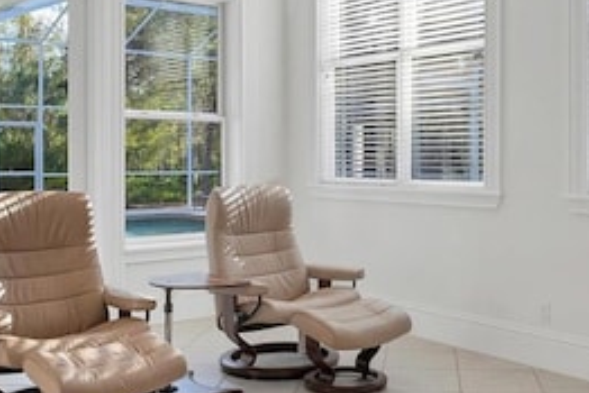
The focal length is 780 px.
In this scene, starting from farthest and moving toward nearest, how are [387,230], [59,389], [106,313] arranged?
[387,230], [106,313], [59,389]

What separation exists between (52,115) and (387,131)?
2.24m

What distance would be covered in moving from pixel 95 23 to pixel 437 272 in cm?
281

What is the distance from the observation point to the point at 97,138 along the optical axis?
5410 mm

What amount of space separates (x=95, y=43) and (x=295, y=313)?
2.49 metres

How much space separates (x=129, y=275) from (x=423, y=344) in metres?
2.09

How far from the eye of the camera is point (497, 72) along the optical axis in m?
4.48

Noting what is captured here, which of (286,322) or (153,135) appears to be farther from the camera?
(153,135)

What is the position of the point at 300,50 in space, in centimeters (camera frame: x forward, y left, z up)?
(611, -6, 114)

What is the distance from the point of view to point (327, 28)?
590 cm

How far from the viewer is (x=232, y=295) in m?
4.18

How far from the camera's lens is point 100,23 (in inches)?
212

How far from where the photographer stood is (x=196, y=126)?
5.99 meters

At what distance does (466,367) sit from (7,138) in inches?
126

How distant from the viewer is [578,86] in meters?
4.01

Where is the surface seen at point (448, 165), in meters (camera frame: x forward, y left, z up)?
(4.96, -1.00, 0.20)

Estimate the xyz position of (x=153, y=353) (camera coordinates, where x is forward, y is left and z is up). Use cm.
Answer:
(341, 58, -66)

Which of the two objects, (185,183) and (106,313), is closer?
(106,313)

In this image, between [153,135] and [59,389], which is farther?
[153,135]

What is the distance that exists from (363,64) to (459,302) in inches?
73.0

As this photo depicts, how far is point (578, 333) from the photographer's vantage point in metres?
4.08

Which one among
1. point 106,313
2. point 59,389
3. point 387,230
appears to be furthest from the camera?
point 387,230

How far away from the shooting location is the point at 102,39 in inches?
213
